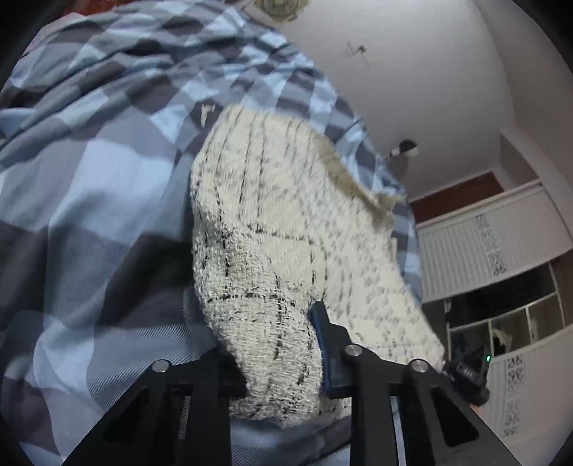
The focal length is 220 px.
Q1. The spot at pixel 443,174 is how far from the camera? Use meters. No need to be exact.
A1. 2.53 meters

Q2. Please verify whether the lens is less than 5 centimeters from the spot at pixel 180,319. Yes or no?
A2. No

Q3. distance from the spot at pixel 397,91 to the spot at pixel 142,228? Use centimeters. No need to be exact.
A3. 271 centimeters

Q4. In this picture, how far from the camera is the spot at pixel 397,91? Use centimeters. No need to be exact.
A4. 178 centimeters

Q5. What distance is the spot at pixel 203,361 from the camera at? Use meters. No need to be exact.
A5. 0.08 meters

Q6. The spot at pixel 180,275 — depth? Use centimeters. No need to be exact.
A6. 13 centimeters

